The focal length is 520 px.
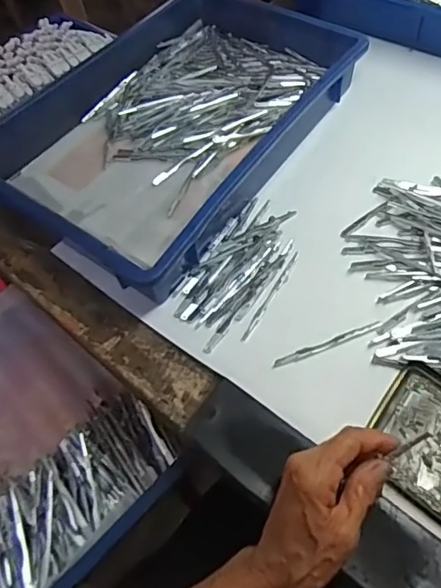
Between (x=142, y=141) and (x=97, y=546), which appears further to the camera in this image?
(x=142, y=141)

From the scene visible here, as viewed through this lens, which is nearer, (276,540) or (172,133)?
(276,540)

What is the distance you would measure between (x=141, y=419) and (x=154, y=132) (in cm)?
33.7

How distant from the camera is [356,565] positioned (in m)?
0.392

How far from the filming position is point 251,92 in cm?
63.8

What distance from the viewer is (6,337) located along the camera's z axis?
0.660 meters

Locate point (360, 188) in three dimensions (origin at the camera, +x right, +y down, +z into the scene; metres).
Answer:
(0.161, -0.121, 0.568)

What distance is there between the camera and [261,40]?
2.295ft

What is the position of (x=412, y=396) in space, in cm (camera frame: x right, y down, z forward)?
(16.2, 8.3, 45.0)

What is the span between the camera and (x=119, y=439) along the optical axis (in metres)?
0.613

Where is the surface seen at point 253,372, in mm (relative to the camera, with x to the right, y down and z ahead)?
(30, 63, 467)

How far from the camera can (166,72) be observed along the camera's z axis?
67.8 centimetres

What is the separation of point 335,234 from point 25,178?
0.374 m

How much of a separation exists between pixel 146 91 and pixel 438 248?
422 millimetres

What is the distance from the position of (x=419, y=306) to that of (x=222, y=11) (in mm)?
507

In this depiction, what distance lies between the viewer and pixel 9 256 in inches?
22.43

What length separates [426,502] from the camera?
1.356ft

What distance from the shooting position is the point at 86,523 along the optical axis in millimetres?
585

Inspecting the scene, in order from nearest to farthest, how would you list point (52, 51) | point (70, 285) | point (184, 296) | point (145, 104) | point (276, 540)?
point (276, 540) → point (184, 296) → point (70, 285) → point (145, 104) → point (52, 51)

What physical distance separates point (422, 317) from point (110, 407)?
1.189 ft

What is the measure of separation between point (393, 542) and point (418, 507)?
0.033m

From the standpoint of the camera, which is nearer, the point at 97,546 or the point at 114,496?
the point at 97,546

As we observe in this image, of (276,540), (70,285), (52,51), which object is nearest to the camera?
(276,540)
